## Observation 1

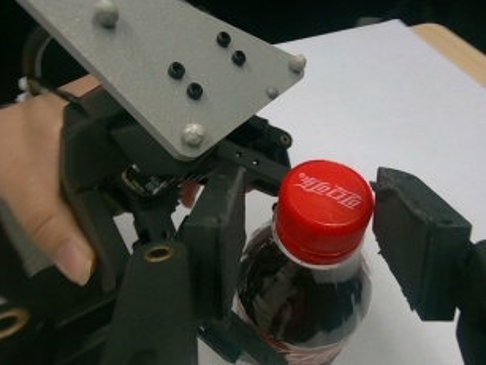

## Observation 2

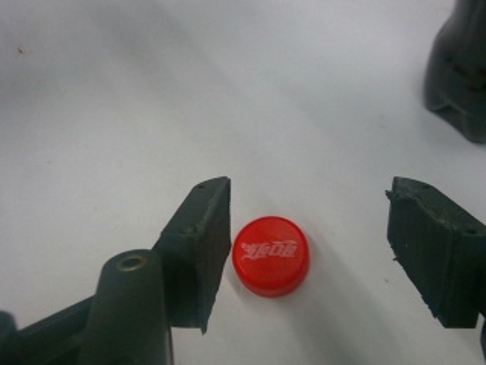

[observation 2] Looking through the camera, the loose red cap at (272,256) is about 122 mm away.
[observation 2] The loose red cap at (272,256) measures 28 mm across.
